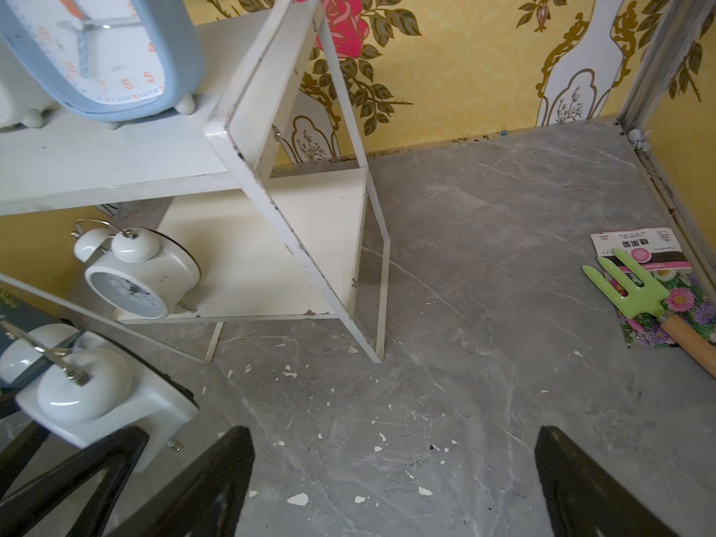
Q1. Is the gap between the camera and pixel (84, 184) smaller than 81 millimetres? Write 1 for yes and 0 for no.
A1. 0

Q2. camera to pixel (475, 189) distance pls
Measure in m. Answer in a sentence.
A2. In this image, the depth of pixel (475, 189) is roughly 0.551 metres.

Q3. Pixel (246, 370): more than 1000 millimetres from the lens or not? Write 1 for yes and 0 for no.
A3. 0

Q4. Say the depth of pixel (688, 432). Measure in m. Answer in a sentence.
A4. Pixel (688, 432) sits 0.304 metres from the camera.

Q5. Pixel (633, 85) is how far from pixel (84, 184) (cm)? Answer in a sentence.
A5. Measured in 3D, the distance from pixel (84, 184) to pixel (633, 85) is 77.3 centimetres.

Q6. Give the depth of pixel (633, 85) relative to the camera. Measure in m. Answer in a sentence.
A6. In camera coordinates, pixel (633, 85) has a depth of 0.500 metres.

